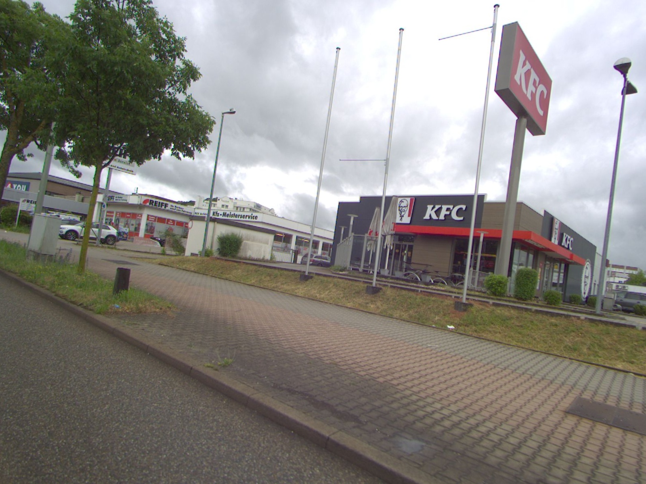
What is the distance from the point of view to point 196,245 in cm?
2496

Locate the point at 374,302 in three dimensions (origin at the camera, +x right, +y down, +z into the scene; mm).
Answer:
(1594, 1786, 12047)

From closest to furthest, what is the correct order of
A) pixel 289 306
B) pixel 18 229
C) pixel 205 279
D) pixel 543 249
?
pixel 289 306, pixel 205 279, pixel 543 249, pixel 18 229

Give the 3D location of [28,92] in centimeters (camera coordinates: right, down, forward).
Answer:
(-660, -322, 946)

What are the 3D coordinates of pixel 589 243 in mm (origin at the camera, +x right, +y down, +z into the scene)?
(24032, 147, 34609)

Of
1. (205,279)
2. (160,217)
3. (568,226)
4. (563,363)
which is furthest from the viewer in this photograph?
(160,217)

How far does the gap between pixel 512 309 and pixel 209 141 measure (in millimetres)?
9201

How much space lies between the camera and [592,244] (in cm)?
3554

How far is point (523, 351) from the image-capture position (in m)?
7.86

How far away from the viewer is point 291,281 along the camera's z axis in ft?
48.1

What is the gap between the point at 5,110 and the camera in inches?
685

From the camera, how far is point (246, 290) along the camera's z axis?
1280 cm

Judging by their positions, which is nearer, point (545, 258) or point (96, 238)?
point (545, 258)

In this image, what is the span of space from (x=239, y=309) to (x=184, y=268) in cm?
1010

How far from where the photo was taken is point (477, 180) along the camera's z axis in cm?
1083

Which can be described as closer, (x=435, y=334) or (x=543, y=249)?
(x=435, y=334)

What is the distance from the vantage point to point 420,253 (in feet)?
87.1

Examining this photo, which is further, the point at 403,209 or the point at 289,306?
the point at 403,209

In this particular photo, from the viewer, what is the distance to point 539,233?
80.8 feet

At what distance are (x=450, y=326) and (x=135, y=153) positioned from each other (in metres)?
8.59

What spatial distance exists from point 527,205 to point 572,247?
1101 cm

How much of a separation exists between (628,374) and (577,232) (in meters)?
28.8

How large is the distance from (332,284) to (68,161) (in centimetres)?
1367
